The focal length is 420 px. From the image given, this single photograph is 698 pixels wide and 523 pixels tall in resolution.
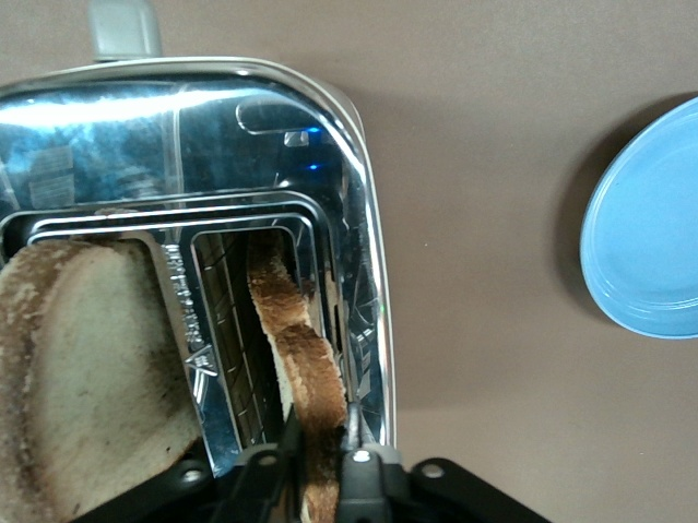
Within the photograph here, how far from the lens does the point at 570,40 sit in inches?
11.40

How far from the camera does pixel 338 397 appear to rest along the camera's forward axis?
140 millimetres

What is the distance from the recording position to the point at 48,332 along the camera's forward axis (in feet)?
0.406

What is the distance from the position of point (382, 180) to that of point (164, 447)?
22.9 centimetres

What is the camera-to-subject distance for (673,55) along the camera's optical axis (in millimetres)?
293

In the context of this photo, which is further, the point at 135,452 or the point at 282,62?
the point at 282,62

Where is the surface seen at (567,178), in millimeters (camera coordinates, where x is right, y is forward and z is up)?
(169, 324, 64)

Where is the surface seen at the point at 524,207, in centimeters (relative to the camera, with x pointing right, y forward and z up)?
(13.9, 33.3, 4.2)

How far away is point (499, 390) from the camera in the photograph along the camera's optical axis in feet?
1.311

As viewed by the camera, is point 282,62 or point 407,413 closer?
point 282,62

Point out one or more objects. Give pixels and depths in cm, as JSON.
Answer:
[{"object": "blue plate", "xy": [650, 230], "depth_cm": 33.2}, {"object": "toasted bread slice", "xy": [303, 344], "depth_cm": 14.2}]

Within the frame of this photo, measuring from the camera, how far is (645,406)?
0.408 metres

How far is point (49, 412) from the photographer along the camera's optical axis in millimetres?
125

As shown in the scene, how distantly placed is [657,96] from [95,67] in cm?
35.1

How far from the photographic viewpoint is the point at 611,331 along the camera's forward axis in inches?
14.78

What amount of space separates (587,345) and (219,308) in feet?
1.137

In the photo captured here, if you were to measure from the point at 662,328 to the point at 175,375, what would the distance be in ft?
1.263

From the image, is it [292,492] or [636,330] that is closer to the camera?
[292,492]
